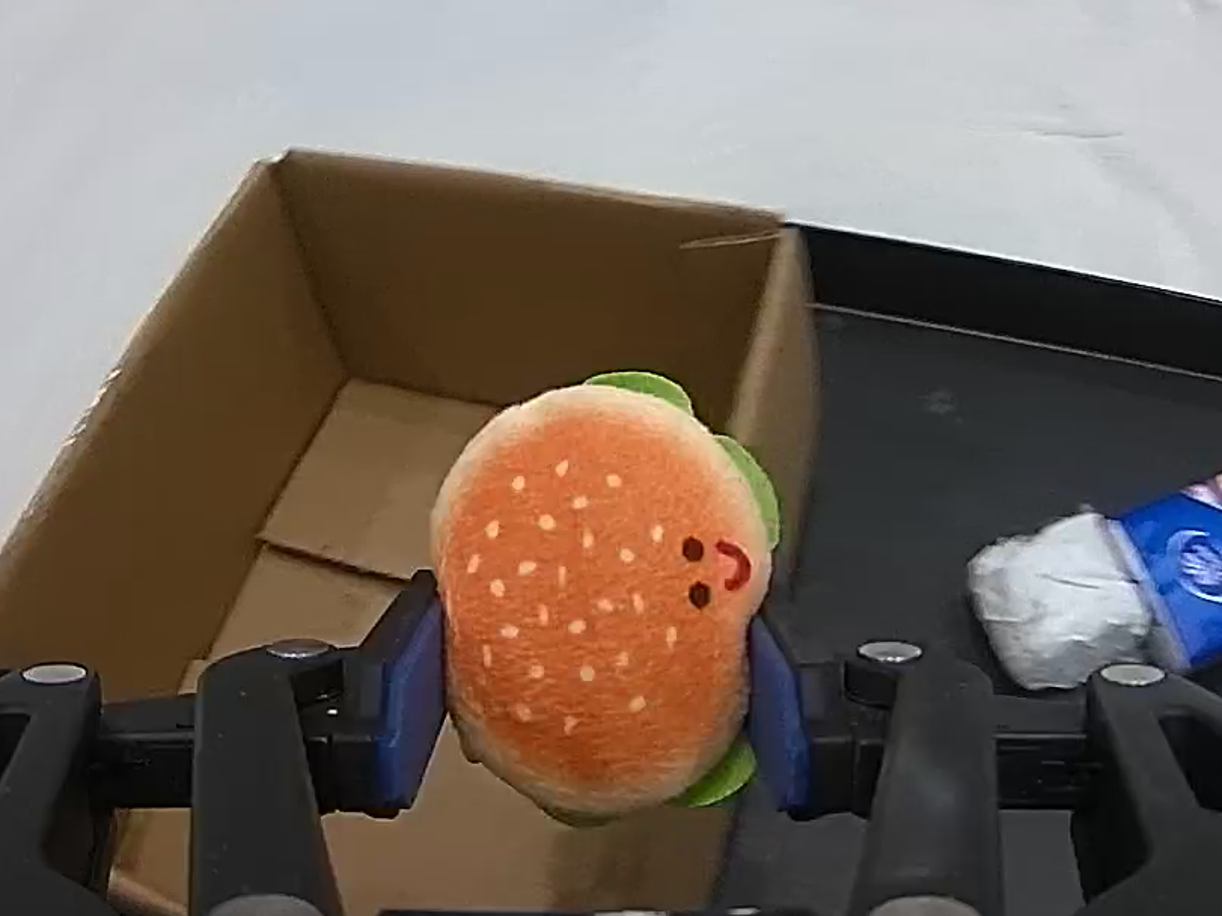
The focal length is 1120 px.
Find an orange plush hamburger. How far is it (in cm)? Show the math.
Position in the image: (600, 604)
Endpoints: (587, 381), (638, 812)
Size in pixels = sqrt((638 - 587)**2 + (812 - 381)**2) = 434 px
Real size ~ 5.2 cm
Distance from the camera = focal length * real size / size in pixels = 1120 * 5.2 / 434 = 13.4 cm
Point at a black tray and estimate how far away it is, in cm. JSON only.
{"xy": [1020, 375], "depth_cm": 35.9}
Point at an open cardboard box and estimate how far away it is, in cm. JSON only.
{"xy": [418, 300], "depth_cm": 33.3}
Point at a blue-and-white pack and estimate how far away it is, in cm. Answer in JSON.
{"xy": [1170, 577], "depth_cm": 28.1}
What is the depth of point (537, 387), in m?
0.345
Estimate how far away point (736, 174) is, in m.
0.454
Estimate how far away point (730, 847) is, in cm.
26.6
